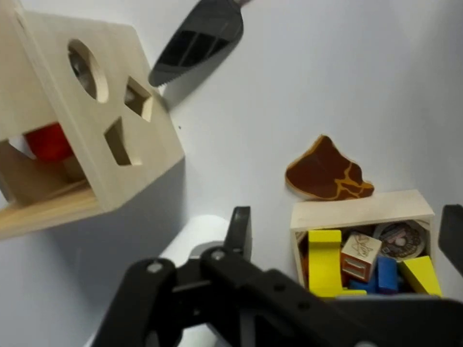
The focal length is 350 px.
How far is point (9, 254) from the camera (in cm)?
45.9
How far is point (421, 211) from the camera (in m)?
0.318
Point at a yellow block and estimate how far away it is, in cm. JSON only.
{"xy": [416, 269], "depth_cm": 32.4}
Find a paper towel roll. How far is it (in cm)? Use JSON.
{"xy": [204, 230], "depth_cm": 38.0}
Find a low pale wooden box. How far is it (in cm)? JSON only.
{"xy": [393, 206], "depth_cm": 33.8}
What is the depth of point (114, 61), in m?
0.302
